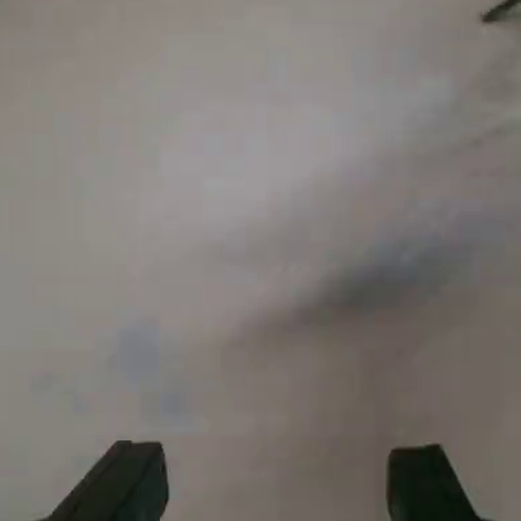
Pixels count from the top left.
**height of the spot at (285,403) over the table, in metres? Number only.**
0.000

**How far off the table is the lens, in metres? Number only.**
0.364

